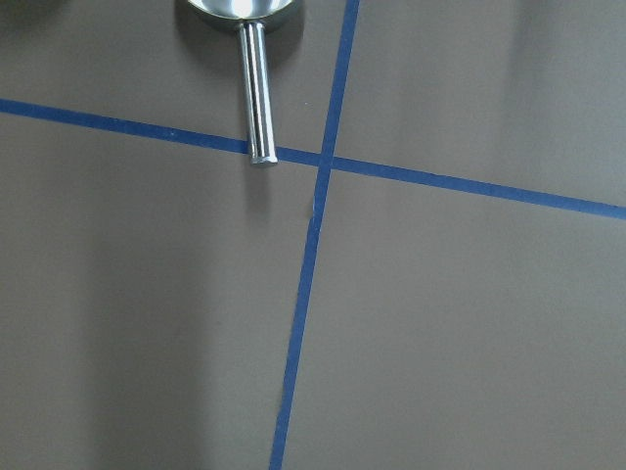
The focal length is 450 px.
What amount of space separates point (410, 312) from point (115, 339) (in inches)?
9.10

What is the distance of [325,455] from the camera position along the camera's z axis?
36.6cm

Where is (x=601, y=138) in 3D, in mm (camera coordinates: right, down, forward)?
(236, -78, 372)

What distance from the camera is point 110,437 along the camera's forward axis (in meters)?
0.35

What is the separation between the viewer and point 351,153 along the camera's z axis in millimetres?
355

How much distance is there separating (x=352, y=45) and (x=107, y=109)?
19.2cm

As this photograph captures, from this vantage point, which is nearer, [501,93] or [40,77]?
[40,77]

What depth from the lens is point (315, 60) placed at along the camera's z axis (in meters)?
0.35

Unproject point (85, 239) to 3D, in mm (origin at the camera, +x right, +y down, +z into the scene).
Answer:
(-172, 4, 341)

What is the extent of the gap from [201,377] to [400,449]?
6.80 inches

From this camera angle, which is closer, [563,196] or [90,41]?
[90,41]

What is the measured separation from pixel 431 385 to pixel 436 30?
0.931 ft

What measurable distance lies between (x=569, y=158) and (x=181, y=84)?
315 millimetres

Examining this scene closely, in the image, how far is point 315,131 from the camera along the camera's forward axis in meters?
0.35

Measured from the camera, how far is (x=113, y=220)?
13.47 inches

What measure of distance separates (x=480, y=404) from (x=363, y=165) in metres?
0.22

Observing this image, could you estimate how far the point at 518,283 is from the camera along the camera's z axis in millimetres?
372

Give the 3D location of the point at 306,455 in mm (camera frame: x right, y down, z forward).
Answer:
(-6, 179, 364)

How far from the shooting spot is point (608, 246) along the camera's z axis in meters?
0.38

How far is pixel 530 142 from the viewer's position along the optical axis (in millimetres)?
367
